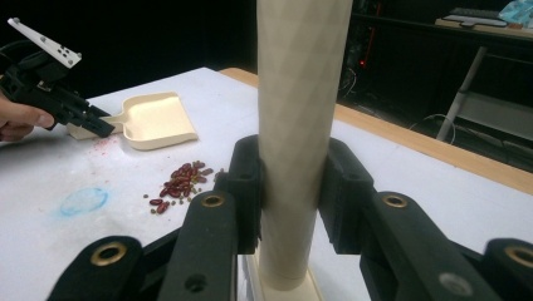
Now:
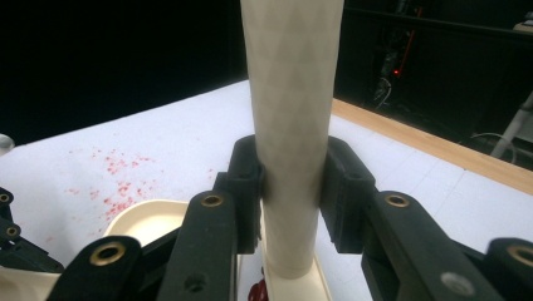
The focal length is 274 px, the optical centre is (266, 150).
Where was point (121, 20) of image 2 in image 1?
[104, 21]
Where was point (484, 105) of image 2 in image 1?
[433, 90]
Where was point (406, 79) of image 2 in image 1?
[371, 70]
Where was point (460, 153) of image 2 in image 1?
[344, 112]
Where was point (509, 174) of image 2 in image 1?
[369, 123]
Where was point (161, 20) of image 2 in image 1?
[140, 21]
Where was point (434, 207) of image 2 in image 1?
hidden
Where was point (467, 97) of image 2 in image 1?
[419, 83]
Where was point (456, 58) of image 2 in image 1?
[409, 49]
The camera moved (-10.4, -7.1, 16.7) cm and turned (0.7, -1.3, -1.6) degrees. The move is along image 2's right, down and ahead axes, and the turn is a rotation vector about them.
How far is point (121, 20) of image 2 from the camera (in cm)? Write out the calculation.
In image 1: (104, 21)
Lens distortion: small
Corrected for the turn = (104, 21) rotated by (-0.7, 1.3, 1.6) degrees = (117, 22)
Disparity in x = 117 − 121 = -4 px, too small to triangulate
Depth ≈ 83.0 cm
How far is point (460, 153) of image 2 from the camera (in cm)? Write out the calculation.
In image 1: (344, 112)
Lens distortion: small
Corrected for the turn = (344, 112) rotated by (-0.7, 1.3, 1.6) degrees = (352, 117)
Disparity in x = 352 − 460 = -108 px
Pixels from centre = 352 − 266 = 86 px
Depth = (focal length × move right − pixels from centre × move ahead) ÷ disparity = (274 × (-10.4) − 86 × 16.7) ÷ (-108) = (-2849.6 − 1436.2) ÷ (-108) = -4285.8 ÷ (-108) = 39.7 cm
